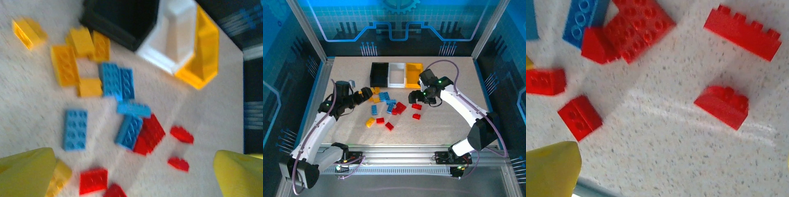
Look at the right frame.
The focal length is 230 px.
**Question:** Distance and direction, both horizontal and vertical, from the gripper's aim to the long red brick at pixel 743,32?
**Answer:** Right by 5.1 centimeters; up by 1.3 centimeters

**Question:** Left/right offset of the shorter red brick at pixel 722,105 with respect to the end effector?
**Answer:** Right by 3.7 centimeters

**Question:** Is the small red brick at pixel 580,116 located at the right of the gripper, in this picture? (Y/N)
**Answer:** N

